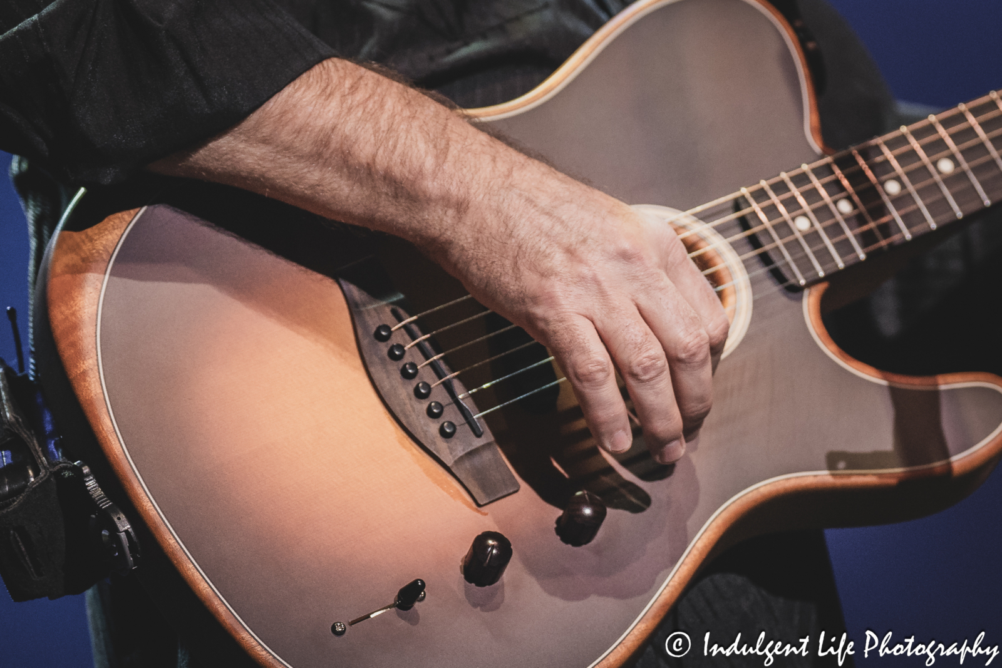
What would you say the width of the guitar bridge is? No need to be exact.

3 centimeters

dist the guitar bridge near column 426, row 397 to the fret wire near column 793, row 227? No need to be exact.

21 centimeters

Which is the closer of the two, the fret wire near column 793, row 227 or the guitar bridge?

The guitar bridge

Say which is physically larger, the guitar bridge or the fret wire near column 793, row 227.

The guitar bridge

